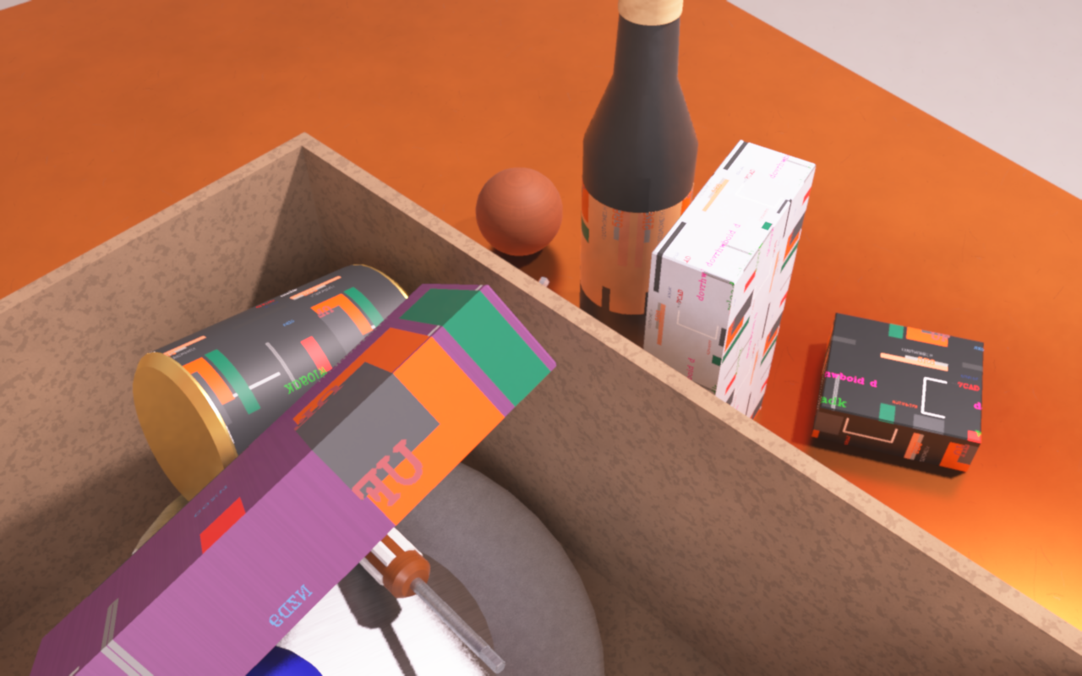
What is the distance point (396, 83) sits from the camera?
82.7cm

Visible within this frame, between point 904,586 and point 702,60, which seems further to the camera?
point 702,60

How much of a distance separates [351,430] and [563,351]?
135 millimetres

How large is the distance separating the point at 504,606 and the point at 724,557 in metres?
0.11

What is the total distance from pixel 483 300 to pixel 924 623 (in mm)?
188

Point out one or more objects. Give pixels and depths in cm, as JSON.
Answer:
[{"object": "ball", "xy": [519, 211], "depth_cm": 64.4}, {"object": "screwdriver", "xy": [412, 580], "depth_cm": 43.4}]

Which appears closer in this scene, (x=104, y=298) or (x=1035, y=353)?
(x=104, y=298)

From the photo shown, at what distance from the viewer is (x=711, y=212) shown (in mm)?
443

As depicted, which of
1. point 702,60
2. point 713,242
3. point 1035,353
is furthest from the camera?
point 702,60

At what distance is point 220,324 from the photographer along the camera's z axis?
0.42 meters

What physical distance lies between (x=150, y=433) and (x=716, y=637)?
263mm

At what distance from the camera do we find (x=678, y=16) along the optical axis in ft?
1.57

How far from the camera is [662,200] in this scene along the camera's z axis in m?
0.53

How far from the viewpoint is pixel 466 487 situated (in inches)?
19.45

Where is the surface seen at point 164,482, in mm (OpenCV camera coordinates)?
(-195, 75, 535)

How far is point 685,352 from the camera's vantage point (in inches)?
17.97

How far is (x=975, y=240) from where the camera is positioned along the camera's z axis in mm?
690

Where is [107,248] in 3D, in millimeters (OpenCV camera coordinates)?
(-184, -38, 440)
